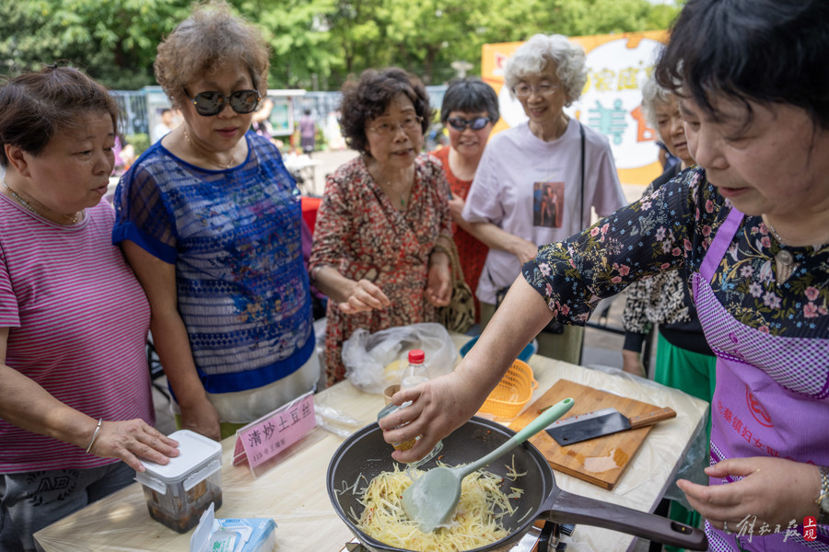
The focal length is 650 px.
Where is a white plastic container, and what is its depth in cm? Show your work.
Location: (184, 482)
Opposite edges: (161, 523), (208, 439)
Span in the image = √((208 - 161)² + (523 - 439)²) = 96 px
True span ≈ 14.5 cm
Depth = focal length · true span / span in the image = 650 · 14.5 / 96 = 98.2 cm
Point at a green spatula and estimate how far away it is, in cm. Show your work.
Location: (449, 479)
Opposite edges: (406, 514), (572, 400)
Span in the image = √((572 - 406)² + (514 - 400)²) = 201 px
True span ≈ 28.7 cm
Depth = focal length · true span / span in the image = 650 · 28.7 / 201 = 92.8 cm
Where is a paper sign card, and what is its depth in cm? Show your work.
Location: (274, 431)
Opposite edges: (233, 460), (313, 405)
Span in the image = √((313 - 233)² + (460 - 405)²) = 97 px
True span ≈ 17.3 cm
Depth = focal length · true span / span in the image = 650 · 17.3 / 97 = 115.9 cm
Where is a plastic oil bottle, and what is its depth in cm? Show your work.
Location: (407, 382)
Opposite edges: (412, 350), (414, 466)
Span in the image = √((414 - 412)² + (466 - 350)²) = 116 px
True span ≈ 22.6 cm
Depth = focal length · true span / span in the image = 650 · 22.6 / 116 = 126.6 cm
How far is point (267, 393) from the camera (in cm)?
138.8
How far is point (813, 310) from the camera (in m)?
0.736
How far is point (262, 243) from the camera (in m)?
1.318
